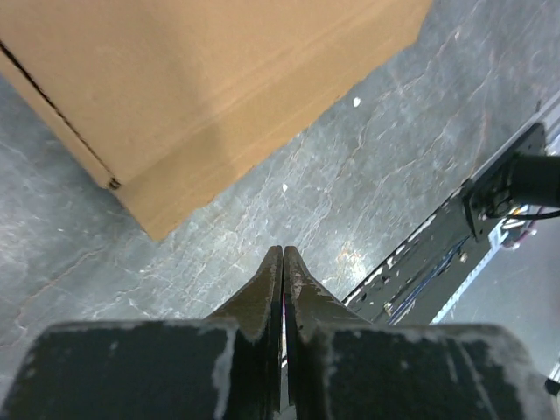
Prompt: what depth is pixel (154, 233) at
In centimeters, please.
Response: I'd say 18.4 centimeters.

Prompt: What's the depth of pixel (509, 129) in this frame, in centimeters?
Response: Around 43.5 centimeters.

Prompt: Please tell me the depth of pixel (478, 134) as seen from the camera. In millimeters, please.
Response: Close to 394 millimeters.

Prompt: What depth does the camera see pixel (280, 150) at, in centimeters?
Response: Roughly 25.1 centimeters from the viewpoint.

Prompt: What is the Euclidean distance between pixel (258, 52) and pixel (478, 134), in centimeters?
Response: approx 33.3 centimeters

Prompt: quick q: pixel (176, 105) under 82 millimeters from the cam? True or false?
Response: False.

